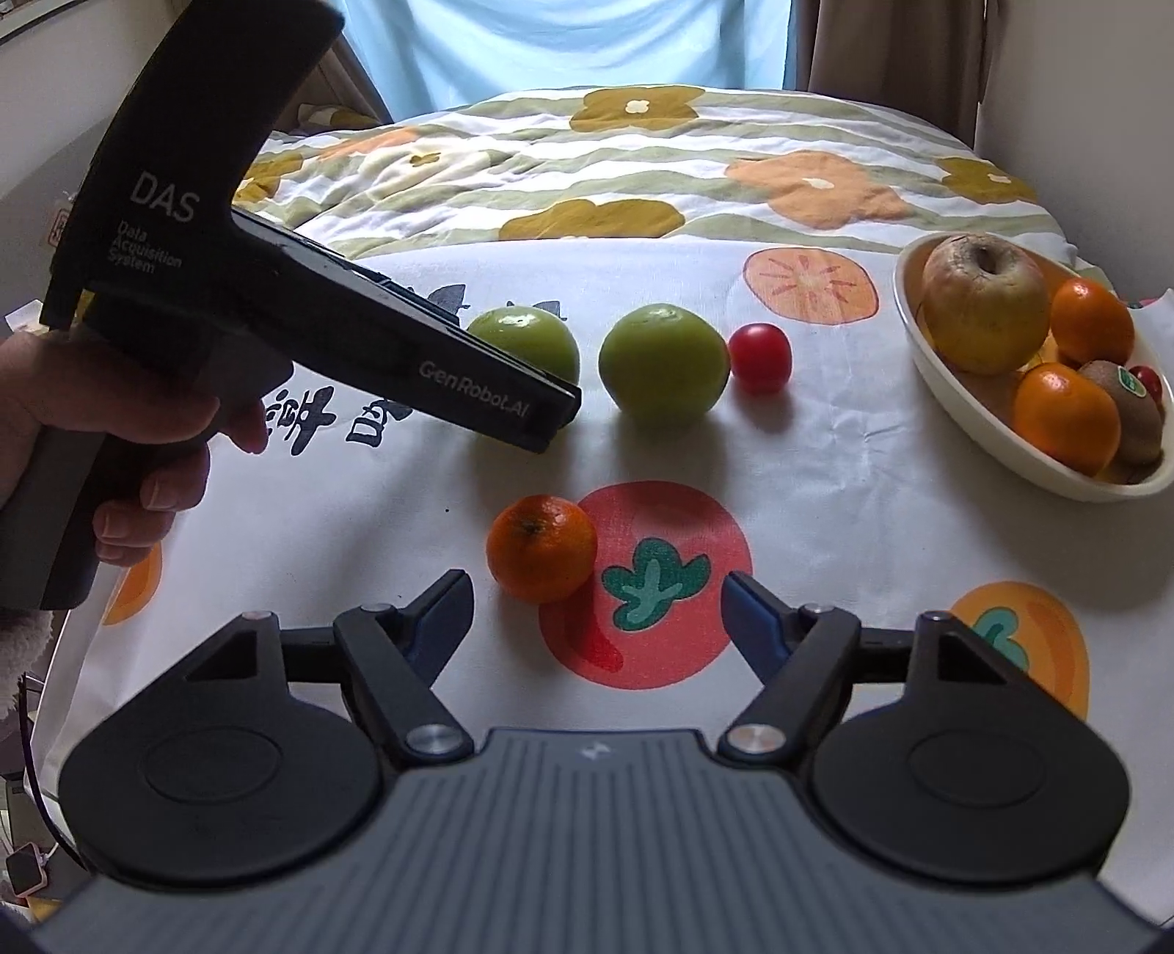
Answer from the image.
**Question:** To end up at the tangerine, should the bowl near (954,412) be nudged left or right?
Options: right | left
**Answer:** left

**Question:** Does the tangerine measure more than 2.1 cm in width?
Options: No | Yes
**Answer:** Yes

